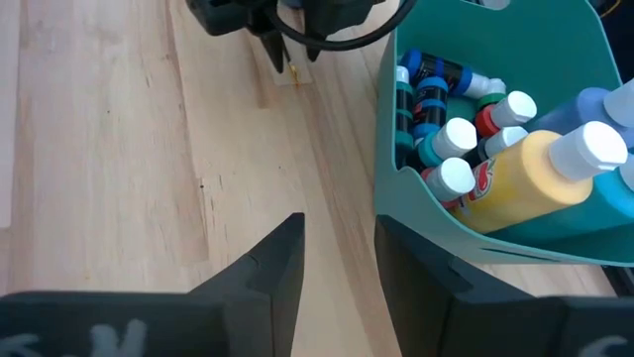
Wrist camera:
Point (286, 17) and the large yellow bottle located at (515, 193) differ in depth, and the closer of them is the large yellow bottle located at (515, 193).
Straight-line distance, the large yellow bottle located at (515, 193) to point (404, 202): 6.8 cm.
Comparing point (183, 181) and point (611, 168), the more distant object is point (183, 181).
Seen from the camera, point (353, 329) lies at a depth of 26.6 cm.
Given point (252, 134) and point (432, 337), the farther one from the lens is point (252, 134).
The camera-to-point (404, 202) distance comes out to 22.1 cm.
